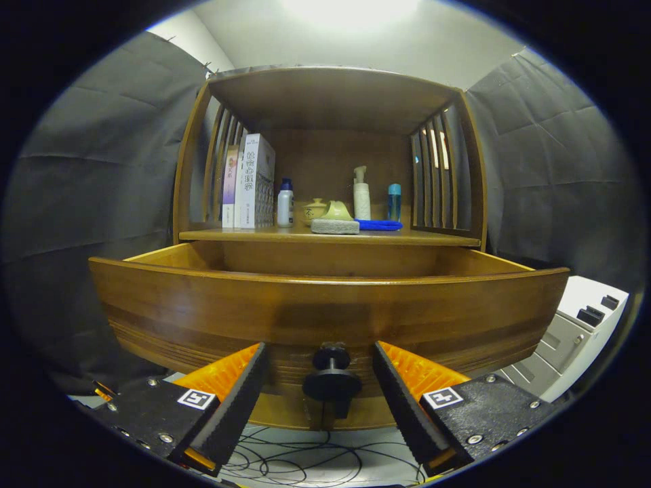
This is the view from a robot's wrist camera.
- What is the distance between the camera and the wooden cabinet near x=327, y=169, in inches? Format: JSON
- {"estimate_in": 25.8}
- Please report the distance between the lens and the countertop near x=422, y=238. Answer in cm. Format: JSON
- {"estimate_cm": 31.9}
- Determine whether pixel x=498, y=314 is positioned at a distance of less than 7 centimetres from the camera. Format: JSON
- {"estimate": false}
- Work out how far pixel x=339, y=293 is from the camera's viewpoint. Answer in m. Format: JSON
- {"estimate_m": 0.137}
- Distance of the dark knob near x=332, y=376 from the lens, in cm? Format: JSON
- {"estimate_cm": 10.4}
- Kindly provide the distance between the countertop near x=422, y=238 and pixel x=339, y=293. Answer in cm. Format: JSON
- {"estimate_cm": 23.5}
